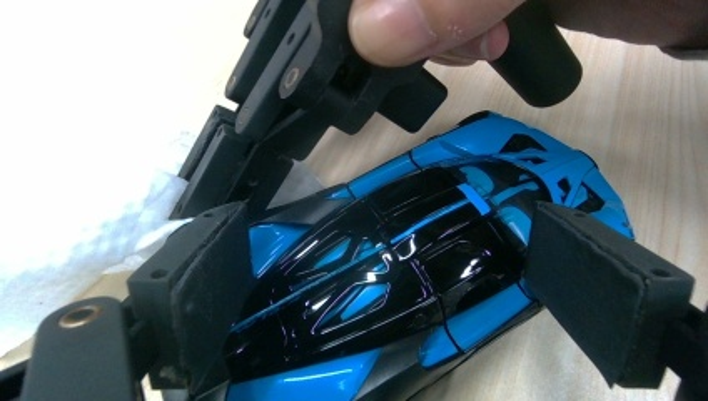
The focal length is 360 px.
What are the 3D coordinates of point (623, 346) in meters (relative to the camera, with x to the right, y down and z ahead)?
(0.047, 0.025, 0.062)

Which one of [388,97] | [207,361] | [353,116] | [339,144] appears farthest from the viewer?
[339,144]

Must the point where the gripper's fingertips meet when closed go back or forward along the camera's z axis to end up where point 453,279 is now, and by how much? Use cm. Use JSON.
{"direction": "back", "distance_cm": 1.9}

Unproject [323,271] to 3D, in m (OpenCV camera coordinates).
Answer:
(-0.008, 0.019, 0.096)

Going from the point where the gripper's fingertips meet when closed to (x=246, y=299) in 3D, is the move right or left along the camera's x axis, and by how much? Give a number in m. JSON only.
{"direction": "left", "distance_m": 0.035}

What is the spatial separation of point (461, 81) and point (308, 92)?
0.13 meters

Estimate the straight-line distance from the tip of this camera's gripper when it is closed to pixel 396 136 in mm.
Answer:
63

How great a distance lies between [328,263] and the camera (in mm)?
97

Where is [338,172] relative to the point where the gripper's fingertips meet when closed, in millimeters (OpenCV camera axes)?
(-16, -19, 39)

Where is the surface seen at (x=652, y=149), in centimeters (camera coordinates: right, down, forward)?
(13.1, -2.3, 15.8)

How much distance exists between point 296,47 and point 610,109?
0.532 feet

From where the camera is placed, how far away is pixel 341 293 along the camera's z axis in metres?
0.09

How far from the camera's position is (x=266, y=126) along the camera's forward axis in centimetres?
9.5

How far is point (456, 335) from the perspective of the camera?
0.308 ft

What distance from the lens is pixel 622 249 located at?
66 millimetres

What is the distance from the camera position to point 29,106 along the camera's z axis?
0.18m

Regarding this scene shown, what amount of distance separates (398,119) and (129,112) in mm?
137

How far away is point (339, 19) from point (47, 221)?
8.8 cm

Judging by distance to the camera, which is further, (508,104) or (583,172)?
(508,104)

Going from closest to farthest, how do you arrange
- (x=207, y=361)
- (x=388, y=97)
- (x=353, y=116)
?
(x=207, y=361), (x=353, y=116), (x=388, y=97)

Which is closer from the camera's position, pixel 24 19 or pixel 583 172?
pixel 583 172

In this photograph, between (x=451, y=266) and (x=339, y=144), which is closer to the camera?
(x=451, y=266)

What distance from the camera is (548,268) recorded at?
0.08 meters

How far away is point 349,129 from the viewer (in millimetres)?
91

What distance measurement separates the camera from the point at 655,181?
0.15m

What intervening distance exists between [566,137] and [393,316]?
126 mm

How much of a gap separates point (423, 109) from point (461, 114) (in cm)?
6.3
